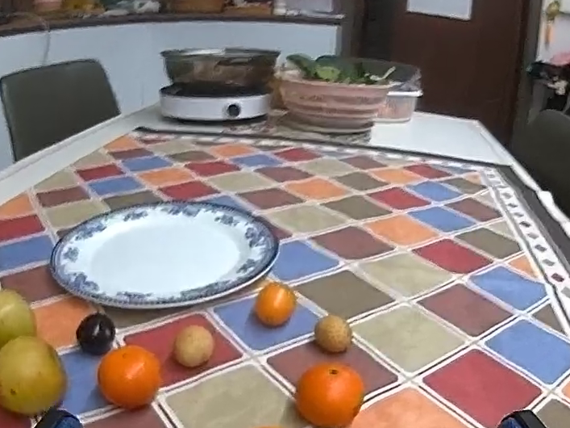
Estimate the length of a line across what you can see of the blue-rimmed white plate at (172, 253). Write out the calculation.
Physical span ≈ 21.4 cm
Edge pixels: (50, 263), (278, 247)
Span in the image = √((278 - 50)² + (263 - 247)²) = 229 px
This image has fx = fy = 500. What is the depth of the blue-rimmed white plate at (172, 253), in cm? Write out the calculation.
Distance from the camera = focal length × physical span / span in the image = 500 × 21.4 / 229 = 46.7 cm
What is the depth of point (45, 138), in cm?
99.1
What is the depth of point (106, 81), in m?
1.179
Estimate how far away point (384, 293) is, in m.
0.427
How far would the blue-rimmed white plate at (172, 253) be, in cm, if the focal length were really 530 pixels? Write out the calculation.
Distance from the camera = focal length × physical span / span in the image = 530 × 21.4 / 229 = 49.5 cm
